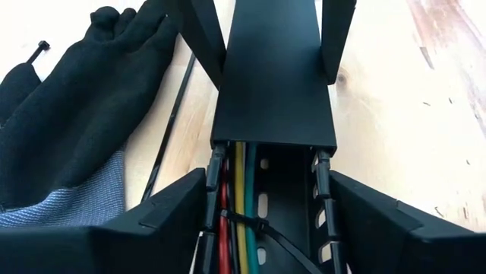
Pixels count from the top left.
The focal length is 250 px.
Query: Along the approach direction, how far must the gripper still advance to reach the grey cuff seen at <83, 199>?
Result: Around 1.5 cm.
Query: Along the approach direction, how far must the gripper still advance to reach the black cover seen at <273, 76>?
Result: Around 2.3 cm.
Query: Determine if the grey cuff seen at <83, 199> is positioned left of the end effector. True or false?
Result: True.
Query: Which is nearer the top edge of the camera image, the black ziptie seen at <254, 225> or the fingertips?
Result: The fingertips.
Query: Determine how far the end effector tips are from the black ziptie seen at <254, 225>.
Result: Around 2.0 cm.
